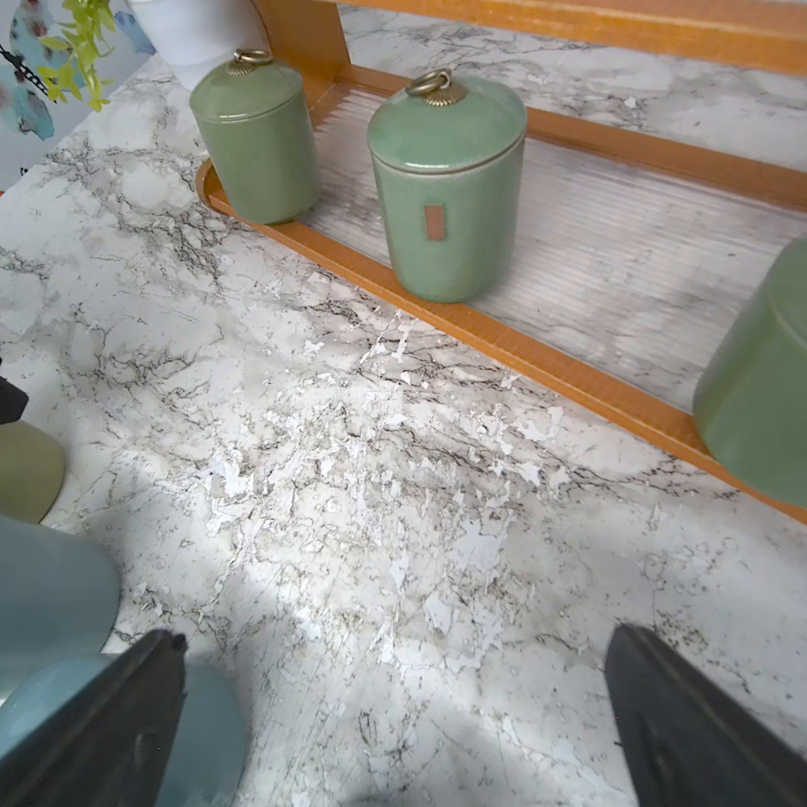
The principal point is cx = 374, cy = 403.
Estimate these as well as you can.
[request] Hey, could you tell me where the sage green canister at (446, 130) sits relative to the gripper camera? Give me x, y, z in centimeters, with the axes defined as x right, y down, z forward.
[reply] (2.9, -11.8, 21.1)
